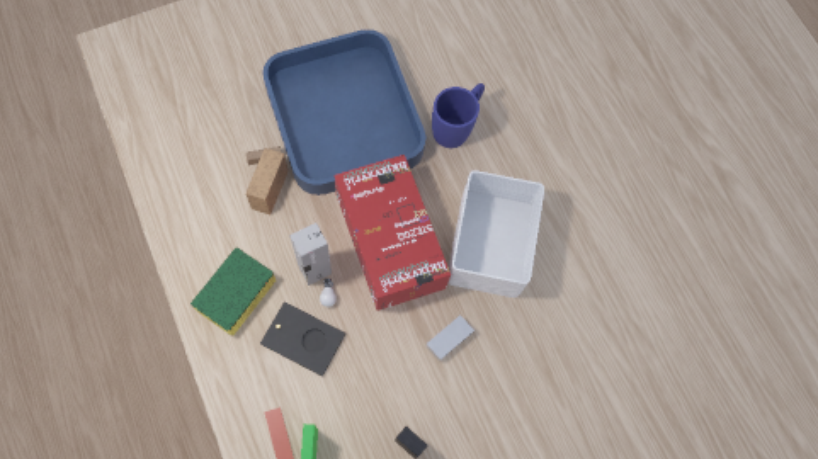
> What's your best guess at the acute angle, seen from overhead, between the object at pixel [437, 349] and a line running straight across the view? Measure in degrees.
41
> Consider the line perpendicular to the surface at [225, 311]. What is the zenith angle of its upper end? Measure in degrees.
0
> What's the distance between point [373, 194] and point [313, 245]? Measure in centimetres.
15
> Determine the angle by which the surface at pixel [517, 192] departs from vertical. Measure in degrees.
1
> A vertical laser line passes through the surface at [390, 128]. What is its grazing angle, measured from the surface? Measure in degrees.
90
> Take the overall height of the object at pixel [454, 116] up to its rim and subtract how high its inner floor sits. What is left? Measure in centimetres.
7
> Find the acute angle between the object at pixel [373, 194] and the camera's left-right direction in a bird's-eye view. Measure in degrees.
70
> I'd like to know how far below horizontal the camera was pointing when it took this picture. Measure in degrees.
67
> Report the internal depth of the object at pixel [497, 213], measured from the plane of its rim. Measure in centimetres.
7
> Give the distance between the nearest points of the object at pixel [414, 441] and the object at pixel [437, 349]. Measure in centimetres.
11
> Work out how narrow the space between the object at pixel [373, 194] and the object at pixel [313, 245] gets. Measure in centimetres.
5
